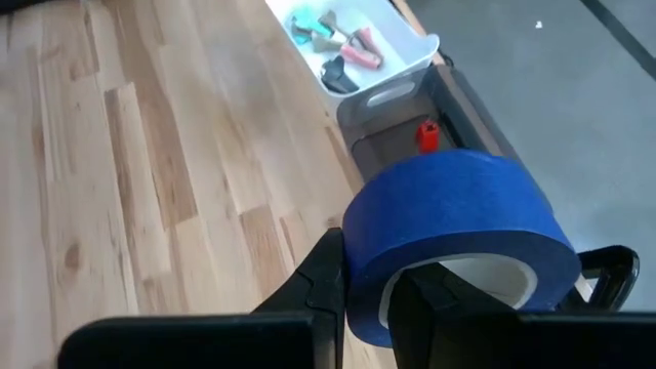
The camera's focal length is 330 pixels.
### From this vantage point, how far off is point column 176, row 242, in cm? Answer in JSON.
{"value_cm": 38.0}

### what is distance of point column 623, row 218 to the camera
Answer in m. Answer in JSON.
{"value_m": 1.165}

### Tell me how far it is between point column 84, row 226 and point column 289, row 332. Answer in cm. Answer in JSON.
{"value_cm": 46.6}

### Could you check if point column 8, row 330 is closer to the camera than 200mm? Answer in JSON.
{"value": false}

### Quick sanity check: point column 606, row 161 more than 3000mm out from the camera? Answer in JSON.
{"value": false}

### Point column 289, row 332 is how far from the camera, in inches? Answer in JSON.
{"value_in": 1.4}

